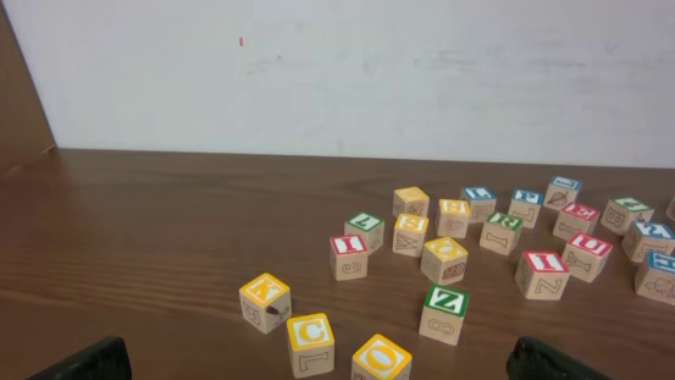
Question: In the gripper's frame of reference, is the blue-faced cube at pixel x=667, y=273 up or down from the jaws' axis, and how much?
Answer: down 0.110 m

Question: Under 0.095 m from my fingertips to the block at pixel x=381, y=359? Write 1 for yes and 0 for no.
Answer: 0

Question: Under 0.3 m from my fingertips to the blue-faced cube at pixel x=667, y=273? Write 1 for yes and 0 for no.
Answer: 0

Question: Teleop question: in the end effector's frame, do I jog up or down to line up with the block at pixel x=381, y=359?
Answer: down

